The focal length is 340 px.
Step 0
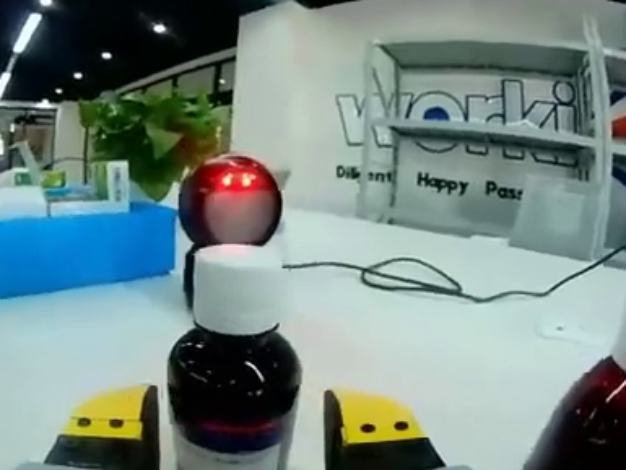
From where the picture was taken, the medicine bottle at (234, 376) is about 0.10 m away.
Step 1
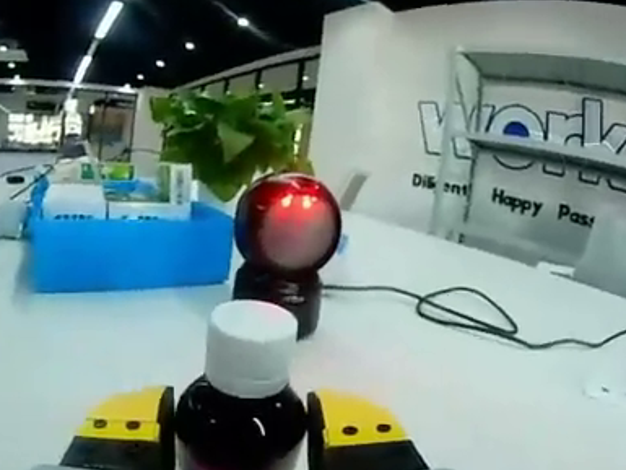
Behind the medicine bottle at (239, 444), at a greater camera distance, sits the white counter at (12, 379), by 0.06 m.
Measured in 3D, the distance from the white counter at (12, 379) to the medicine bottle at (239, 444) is 0.18 m.
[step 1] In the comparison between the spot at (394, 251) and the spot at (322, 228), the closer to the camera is the spot at (322, 228).
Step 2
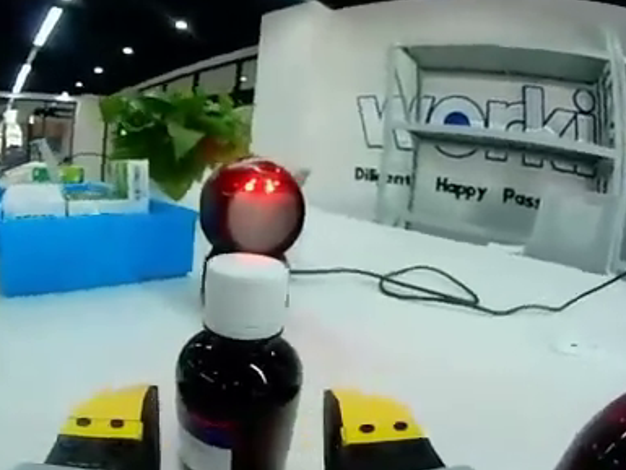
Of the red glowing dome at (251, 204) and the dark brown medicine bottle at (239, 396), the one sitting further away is the red glowing dome.
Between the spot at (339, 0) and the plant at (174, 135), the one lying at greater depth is the spot at (339, 0).
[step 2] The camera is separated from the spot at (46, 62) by 3.87 m.
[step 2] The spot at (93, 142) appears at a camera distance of 5.12 m.
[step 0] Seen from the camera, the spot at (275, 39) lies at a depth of 2.92 m.
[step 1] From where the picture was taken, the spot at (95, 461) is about 0.05 m away.
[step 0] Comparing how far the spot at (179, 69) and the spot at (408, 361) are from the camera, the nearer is the spot at (408, 361).
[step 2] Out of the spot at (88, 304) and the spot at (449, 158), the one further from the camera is the spot at (449, 158).
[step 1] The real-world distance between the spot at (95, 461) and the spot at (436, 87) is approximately 2.89 m.
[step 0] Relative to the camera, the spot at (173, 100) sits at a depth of 0.60 m.
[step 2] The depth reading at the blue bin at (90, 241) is 0.28 m.
